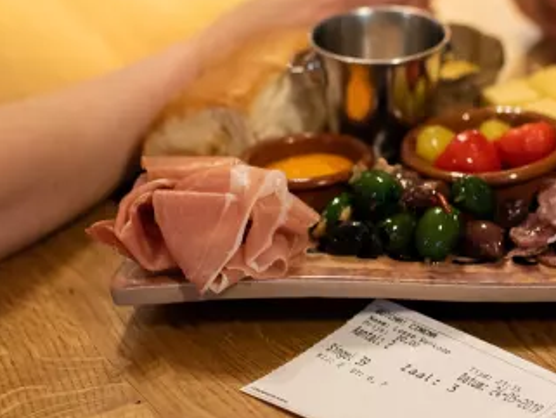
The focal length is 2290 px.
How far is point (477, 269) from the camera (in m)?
0.941
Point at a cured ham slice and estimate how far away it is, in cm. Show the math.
Pixel: (210, 222)
Opposite edges: (89, 229), (310, 226)
Apparent size = √((310 − 89)² + (229 − 226)²) = 221 px
Physical size ≈ 9.1 cm
Distance = focal length × physical size / apparent size = 2290 × 9.1 / 221 = 94.3 cm
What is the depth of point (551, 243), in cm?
94.5
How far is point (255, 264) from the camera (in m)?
0.935
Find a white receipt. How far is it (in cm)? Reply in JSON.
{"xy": [454, 406], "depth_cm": 89.3}
